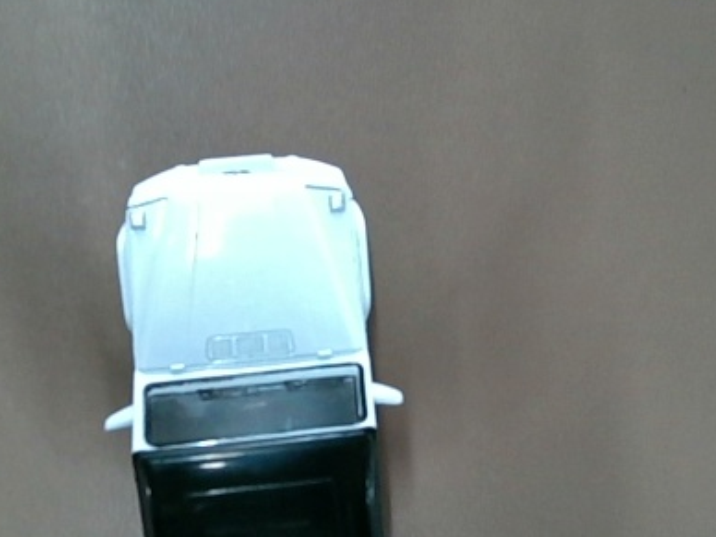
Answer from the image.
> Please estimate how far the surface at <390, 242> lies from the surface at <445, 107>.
Approx. 3.4cm
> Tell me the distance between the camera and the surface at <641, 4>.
Approx. 17.9cm
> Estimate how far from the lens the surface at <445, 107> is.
Approx. 17.3cm
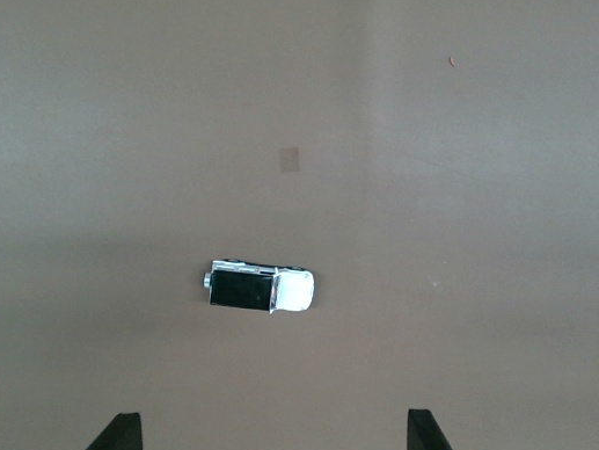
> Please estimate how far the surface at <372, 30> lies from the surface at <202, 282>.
Approx. 37.1cm
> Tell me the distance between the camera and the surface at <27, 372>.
Approx. 57.3cm
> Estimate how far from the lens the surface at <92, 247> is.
Approx. 56.1cm
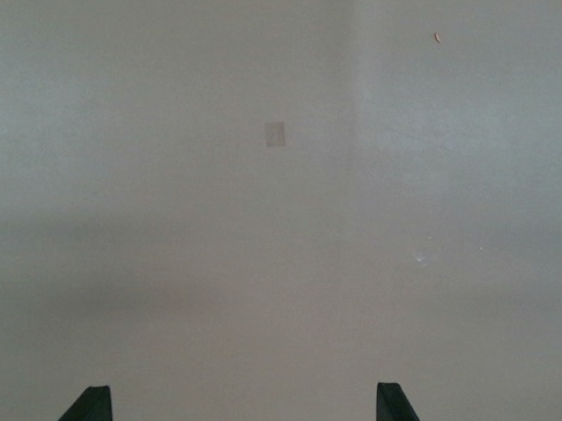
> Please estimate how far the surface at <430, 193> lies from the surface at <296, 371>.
Approx. 29.1cm
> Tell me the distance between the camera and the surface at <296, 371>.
Approx. 59.0cm
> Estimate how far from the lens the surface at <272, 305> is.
Approx. 57.9cm
